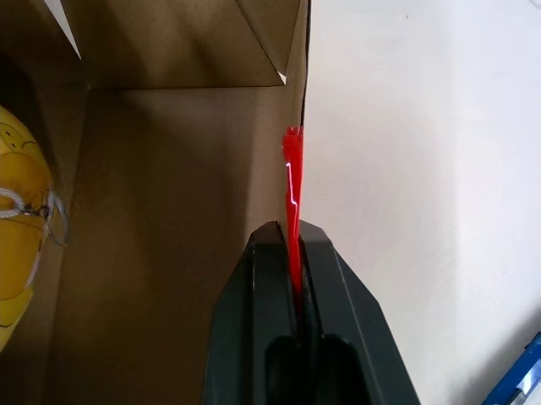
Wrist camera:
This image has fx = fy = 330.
Query: Depth reading at point column 215, row 171?
Result: 0.160 meters
Query: I'd like to know which is nearer the camera: point column 212, row 87 or point column 163, row 44.
Result: Point column 163, row 44
Query: If I drew a straight line from point column 443, row 254 to point column 215, row 171, how long would it be?
Result: 0.126 meters
Query: Distance from point column 212, row 87 to point column 163, row 44?
Result: 0.031 meters
Query: Could you estimate how far point column 193, row 61 is from the camera?
Result: 0.154 meters
Query: please estimate depth for point column 457, row 275
Result: 0.173 meters
